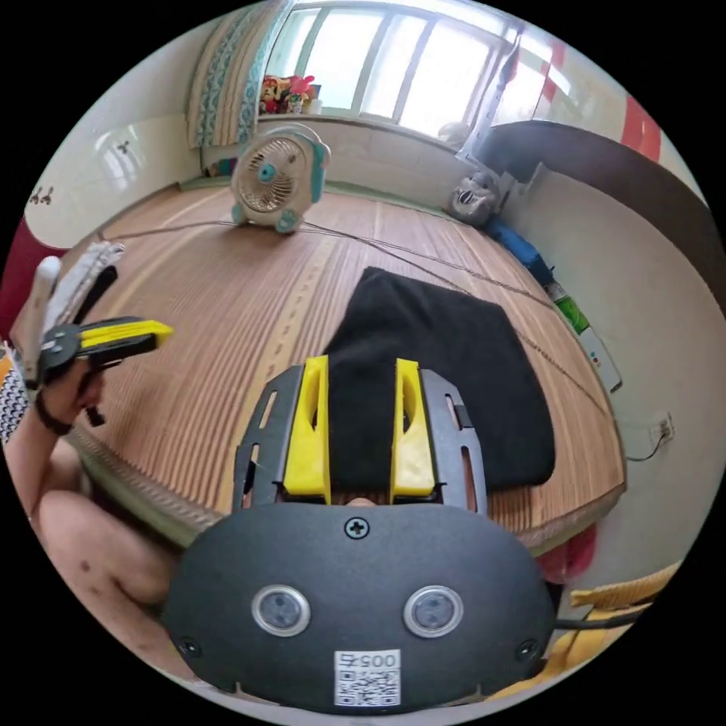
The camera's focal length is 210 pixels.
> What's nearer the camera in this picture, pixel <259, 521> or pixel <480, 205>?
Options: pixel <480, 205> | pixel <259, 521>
pixel <259, 521>
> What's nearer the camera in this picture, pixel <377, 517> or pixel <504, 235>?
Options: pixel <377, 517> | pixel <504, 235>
pixel <377, 517>
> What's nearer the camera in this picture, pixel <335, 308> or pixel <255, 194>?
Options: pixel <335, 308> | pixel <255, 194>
pixel <335, 308>
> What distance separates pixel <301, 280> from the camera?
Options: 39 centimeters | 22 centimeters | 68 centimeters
39 centimeters
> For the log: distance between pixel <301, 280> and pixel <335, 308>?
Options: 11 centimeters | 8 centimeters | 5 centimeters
11 centimeters
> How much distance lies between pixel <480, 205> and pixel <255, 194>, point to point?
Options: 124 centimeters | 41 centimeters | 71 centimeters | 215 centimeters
124 centimeters
